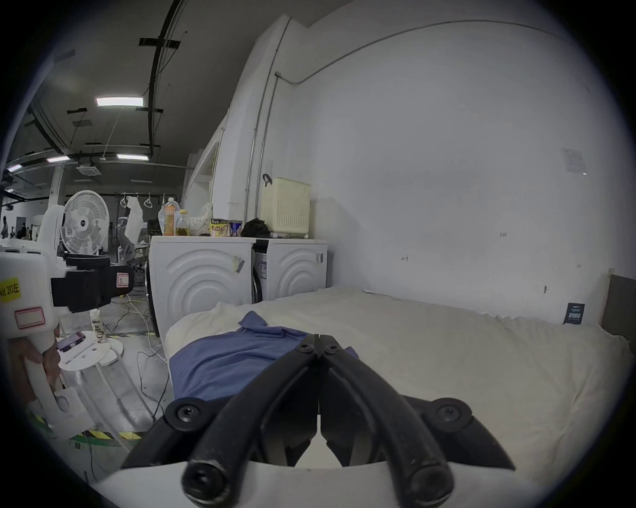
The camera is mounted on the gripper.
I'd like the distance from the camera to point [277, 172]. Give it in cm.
approximately 206.2 centimetres
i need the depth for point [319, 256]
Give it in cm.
approximately 143.1 centimetres
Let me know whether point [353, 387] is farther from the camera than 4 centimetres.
yes
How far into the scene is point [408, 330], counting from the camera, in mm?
approximately 643 millimetres
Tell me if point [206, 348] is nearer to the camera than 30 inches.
yes
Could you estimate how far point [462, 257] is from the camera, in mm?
approximately 910 millimetres
